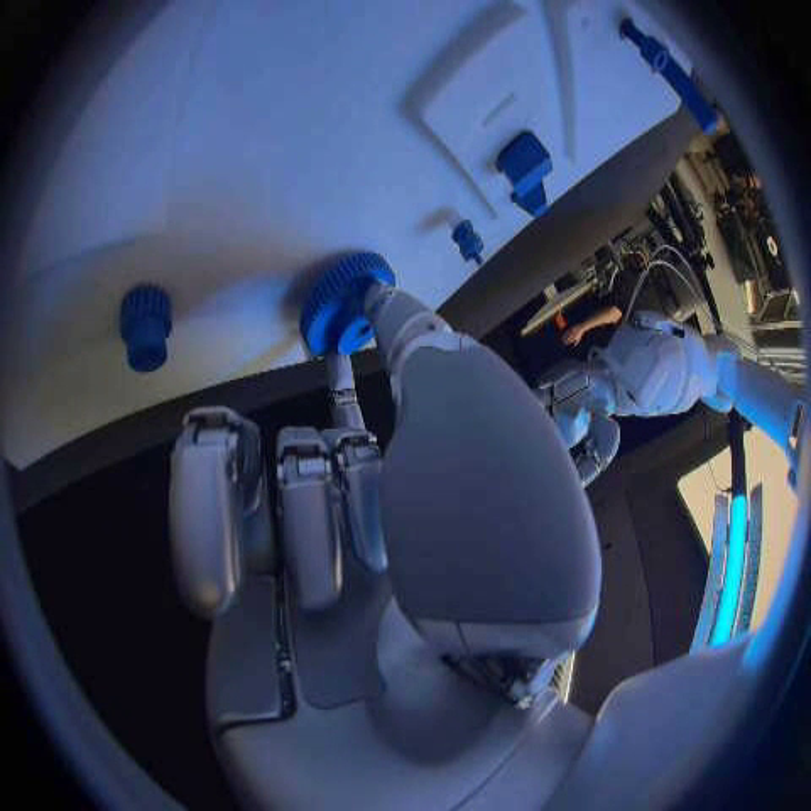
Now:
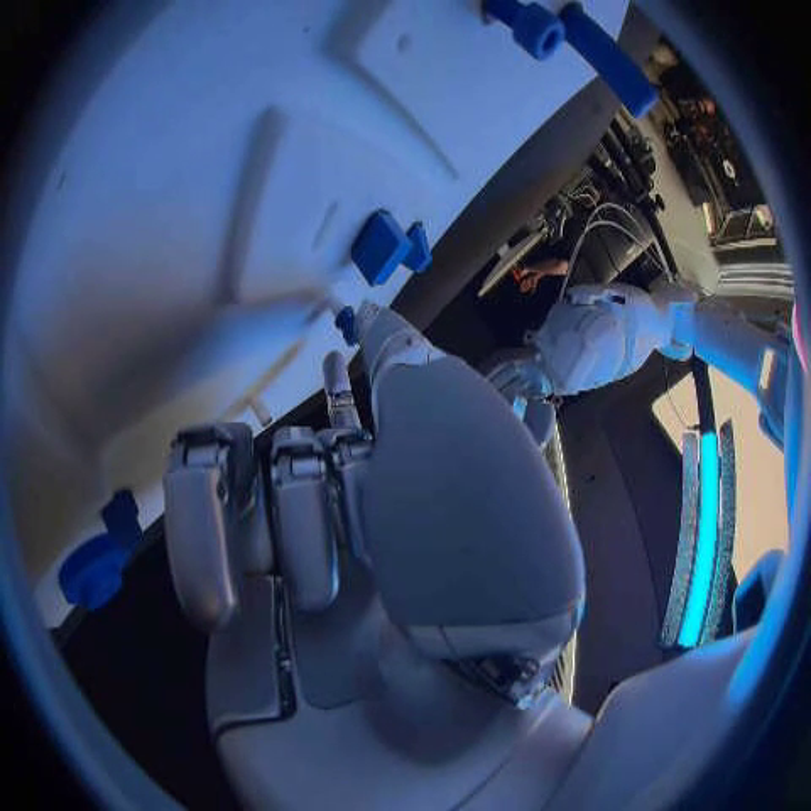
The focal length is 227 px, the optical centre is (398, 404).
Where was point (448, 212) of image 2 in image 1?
[552, 189]
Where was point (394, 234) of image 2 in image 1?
[543, 149]
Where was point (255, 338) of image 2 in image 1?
[387, 192]
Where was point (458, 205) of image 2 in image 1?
[559, 188]
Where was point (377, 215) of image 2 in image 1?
[528, 134]
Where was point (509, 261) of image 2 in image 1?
[555, 305]
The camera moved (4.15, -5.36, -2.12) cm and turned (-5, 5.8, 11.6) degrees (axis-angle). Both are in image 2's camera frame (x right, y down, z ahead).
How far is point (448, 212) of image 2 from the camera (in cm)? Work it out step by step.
Same point in image 1: (552, 189)
Lens distortion: too large to triangulate
Depth by eye ~ 14.0 cm
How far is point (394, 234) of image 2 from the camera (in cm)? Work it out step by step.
Same point in image 1: (543, 149)
Lens distortion: too large to triangulate
Depth by eye ~ 8.3 cm
